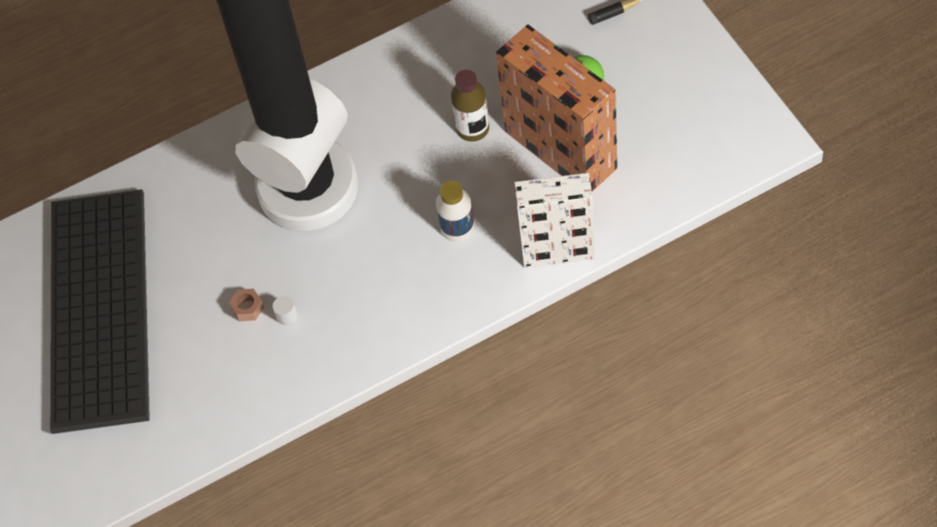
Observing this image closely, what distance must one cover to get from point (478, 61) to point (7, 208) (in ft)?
3.881

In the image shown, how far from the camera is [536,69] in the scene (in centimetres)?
242.4

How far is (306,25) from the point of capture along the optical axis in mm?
3603

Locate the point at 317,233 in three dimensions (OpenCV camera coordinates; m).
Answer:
(-0.209, -0.041, 2.554)

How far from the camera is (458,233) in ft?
8.235

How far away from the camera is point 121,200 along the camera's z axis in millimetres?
2589

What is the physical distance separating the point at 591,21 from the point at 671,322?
722 mm

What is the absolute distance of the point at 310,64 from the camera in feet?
11.665

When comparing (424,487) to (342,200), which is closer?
(342,200)

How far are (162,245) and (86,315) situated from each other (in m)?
0.148

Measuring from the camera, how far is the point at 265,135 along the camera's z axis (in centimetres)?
240.8

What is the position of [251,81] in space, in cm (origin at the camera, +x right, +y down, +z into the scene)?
(-27.1, -22.7, 230.7)

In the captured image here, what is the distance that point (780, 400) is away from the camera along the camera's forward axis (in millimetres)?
3125

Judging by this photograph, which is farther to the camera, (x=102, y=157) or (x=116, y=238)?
(x=102, y=157)

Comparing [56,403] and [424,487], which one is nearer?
[56,403]

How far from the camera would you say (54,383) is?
2456mm

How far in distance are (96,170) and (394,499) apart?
897mm
